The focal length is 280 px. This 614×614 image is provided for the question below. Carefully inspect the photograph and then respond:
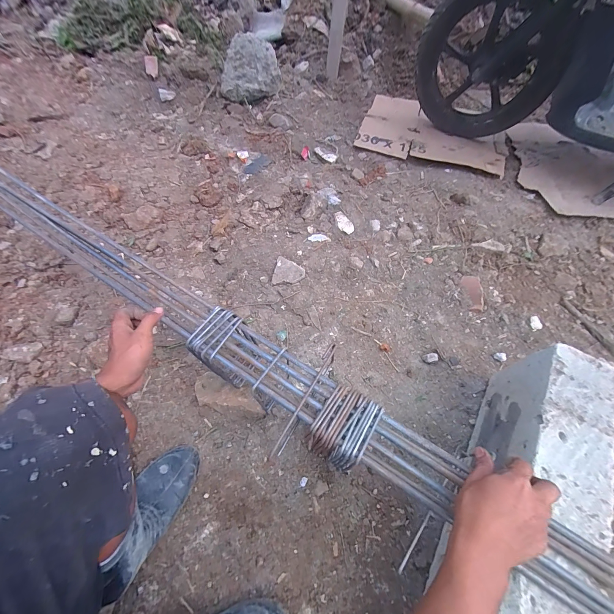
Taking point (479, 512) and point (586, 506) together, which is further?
point (586, 506)

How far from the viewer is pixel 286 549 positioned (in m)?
0.496

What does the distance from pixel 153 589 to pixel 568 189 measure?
1.660 meters

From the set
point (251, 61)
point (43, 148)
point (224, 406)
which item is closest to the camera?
point (224, 406)

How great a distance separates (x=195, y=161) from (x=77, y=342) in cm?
78.1

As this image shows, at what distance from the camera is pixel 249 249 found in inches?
33.10

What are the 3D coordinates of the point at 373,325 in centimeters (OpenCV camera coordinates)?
(17.3, 4.9, 72.1)

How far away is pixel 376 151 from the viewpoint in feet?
3.822

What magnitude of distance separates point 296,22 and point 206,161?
1400 mm

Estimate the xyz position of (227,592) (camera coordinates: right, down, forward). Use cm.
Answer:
(-13.2, 47.6, 46.4)

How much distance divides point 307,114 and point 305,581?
158.6 cm

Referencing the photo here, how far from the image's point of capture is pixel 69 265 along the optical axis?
2.671 ft

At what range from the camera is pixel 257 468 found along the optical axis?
562 mm

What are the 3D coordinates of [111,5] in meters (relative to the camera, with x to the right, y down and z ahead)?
(-0.997, -1.536, 1.418)

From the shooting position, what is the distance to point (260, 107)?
1244mm

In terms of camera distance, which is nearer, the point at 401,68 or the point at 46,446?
the point at 46,446

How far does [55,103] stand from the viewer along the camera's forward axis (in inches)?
47.08

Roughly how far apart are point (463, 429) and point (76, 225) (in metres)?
0.943

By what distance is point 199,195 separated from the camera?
99.0cm

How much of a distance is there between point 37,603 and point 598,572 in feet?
1.840

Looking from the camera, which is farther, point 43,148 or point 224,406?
point 43,148

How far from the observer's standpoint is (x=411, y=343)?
719 mm

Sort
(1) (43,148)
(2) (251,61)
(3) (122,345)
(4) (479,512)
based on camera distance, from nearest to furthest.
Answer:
(4) (479,512) → (3) (122,345) → (1) (43,148) → (2) (251,61)
